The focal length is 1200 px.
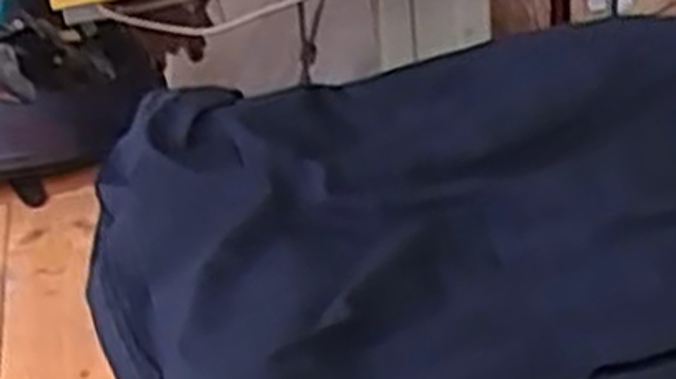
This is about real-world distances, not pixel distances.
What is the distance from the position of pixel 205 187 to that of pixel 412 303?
18.2cm

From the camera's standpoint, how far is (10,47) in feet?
3.895

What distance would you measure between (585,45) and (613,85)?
0.072 meters

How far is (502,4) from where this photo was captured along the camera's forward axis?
146.0cm

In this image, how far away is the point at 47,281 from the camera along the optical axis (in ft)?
3.622

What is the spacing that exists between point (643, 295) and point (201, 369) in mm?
246

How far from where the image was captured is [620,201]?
720mm

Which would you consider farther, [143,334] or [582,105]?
[582,105]

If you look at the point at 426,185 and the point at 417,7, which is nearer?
the point at 426,185

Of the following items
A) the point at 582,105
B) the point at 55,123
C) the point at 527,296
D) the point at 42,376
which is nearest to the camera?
the point at 527,296

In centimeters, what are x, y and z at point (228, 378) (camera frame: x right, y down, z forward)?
(-5.6, 9.8, 63.1)

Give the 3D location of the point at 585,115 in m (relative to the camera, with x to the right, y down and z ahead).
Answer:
(0.171, -0.051, 0.818)

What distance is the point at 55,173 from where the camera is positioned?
120.5 centimetres

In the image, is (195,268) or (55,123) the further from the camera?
(55,123)

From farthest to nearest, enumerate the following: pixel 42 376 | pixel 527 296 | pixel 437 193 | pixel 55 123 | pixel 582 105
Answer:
pixel 55 123 → pixel 42 376 → pixel 582 105 → pixel 437 193 → pixel 527 296

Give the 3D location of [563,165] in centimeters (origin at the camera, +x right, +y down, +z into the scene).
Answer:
(14.5, -1.5, 76.3)

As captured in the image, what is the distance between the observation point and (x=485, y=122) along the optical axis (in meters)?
0.845

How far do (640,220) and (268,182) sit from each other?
23.2 cm

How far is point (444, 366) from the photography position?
0.627m

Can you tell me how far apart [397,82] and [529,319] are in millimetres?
324

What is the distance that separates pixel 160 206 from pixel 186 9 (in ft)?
0.956

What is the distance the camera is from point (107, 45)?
1215 mm

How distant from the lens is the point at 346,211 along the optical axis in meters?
0.738
